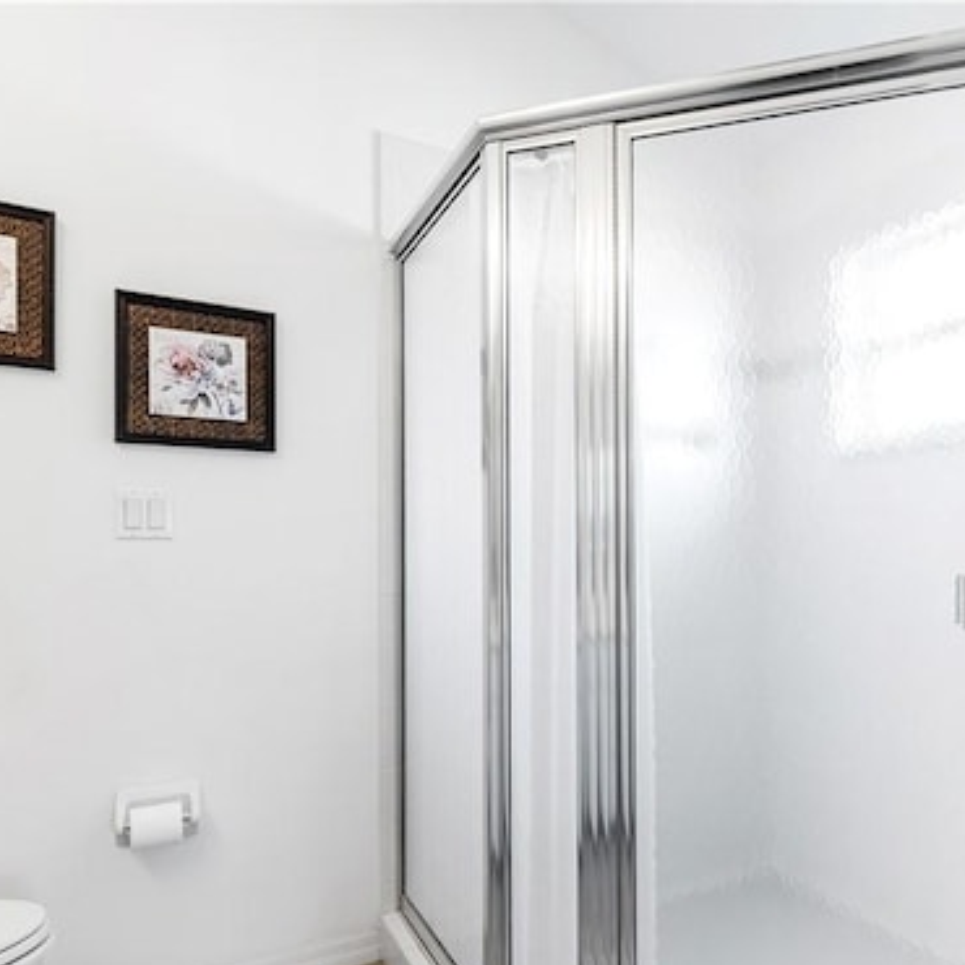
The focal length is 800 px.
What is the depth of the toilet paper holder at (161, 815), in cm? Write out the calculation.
Edges: (112, 817), (199, 817)
Physical span ≈ 20.3 cm
Span in the image = 199 - 112 = 87 px
Depth = focal length × physical span / span in the image = 800 × 20.3 / 87 = 186.7 cm
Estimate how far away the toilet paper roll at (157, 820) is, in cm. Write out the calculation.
Edges: (126, 829), (187, 818)
Physical span ≈ 13.7 cm
Span in the image = √((187 - 126)² + (829 - 818)²) = 62 px
Depth = focal length × physical span / span in the image = 800 × 13.7 / 62 = 176.8 cm
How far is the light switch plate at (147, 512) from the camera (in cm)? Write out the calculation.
Edges: (116, 515), (172, 515)
Physical span ≈ 13.1 cm
Span in the image = 172 - 116 = 56 px
Depth = focal length × physical span / span in the image = 800 × 13.1 / 56 = 187.1 cm
